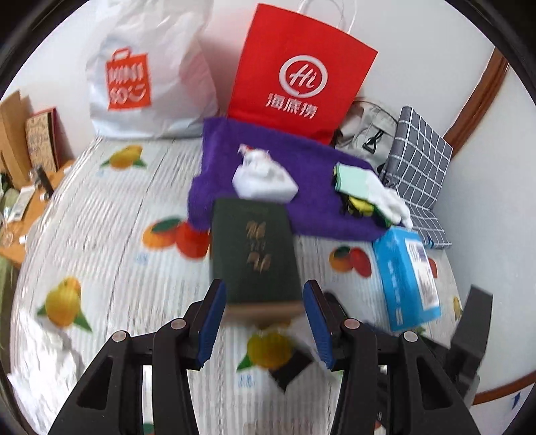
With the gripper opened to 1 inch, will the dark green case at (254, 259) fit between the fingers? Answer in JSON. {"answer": false}
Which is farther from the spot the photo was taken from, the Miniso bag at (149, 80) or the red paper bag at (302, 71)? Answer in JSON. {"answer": "red paper bag"}
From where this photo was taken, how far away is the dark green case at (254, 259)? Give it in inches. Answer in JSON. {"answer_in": 6.8}
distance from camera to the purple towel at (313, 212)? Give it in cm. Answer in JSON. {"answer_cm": 26.1}
